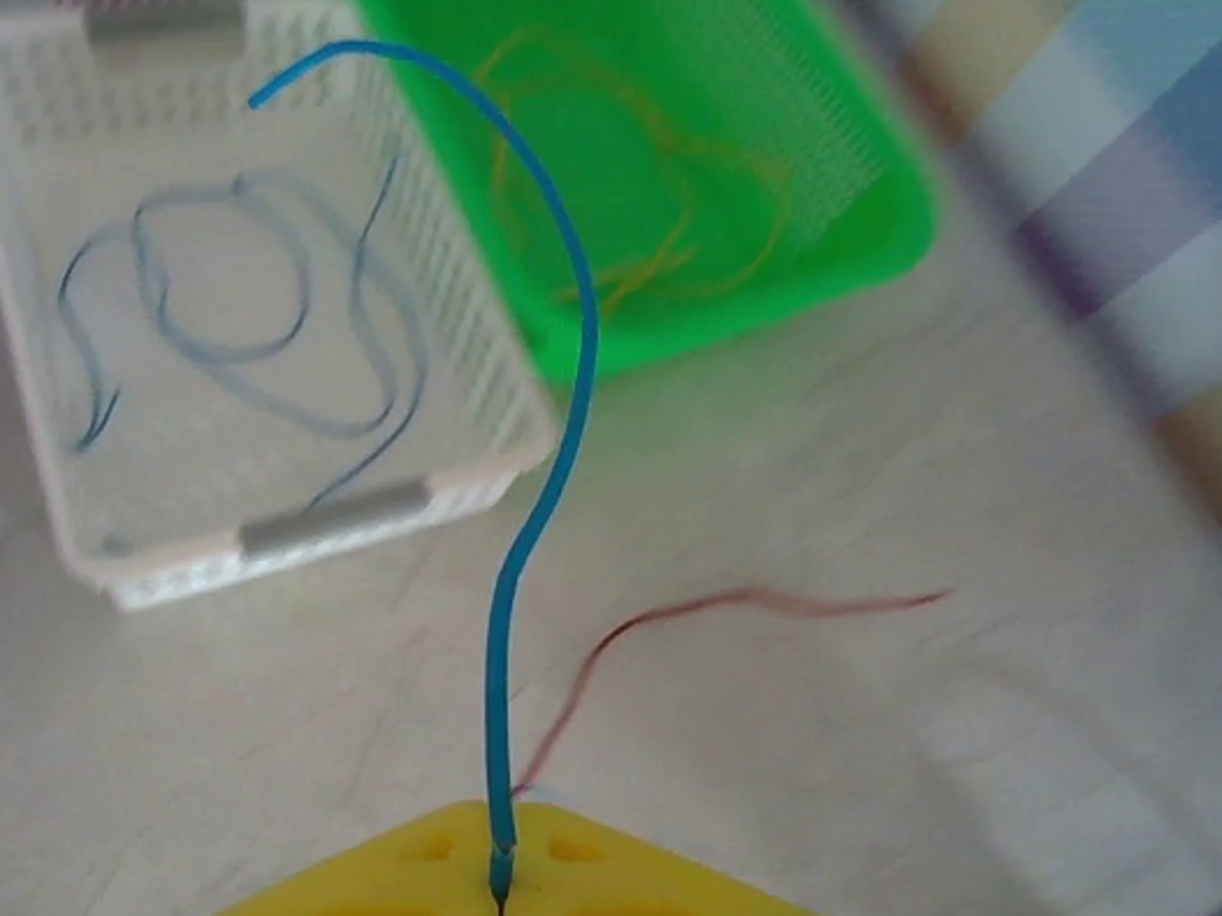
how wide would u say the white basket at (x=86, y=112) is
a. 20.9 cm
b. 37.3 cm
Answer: a
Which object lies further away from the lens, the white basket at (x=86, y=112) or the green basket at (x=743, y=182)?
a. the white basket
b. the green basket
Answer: b
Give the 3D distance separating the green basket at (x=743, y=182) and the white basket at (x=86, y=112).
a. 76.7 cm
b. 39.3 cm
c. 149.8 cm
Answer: b
